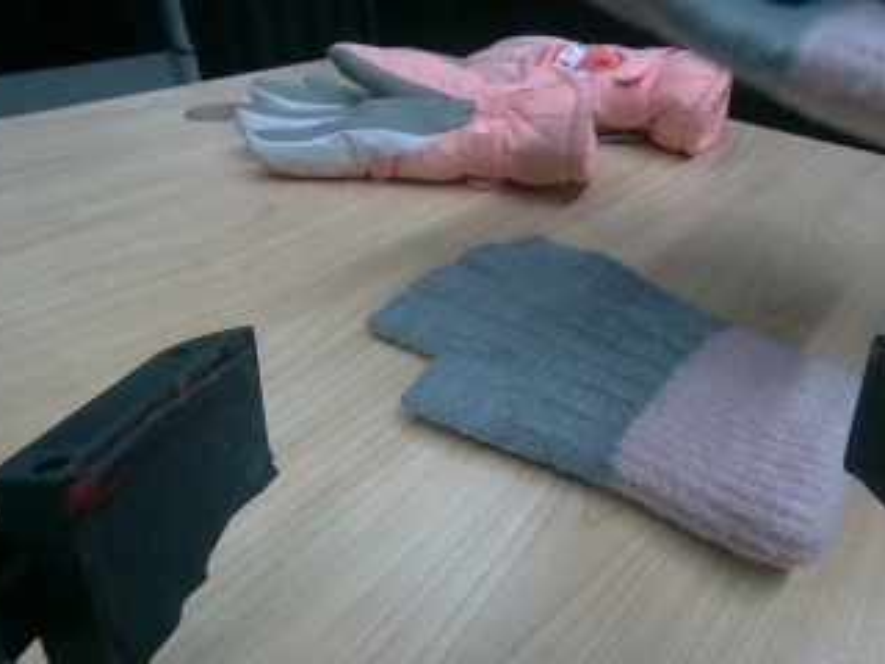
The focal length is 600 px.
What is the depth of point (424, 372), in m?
0.189
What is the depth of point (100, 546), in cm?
6.0
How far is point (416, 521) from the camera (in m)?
0.153
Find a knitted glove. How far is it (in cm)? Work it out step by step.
Pixel: (593, 377)
Endpoints: (405, 290), (845, 478)
Span in pixels = √((845 − 405)² + (478 − 290)²) = 478 px
True span ≈ 15.3 cm
Depth = focal length × true span ÷ span in pixels = 600 × 15.3 ÷ 478 = 19.2 cm
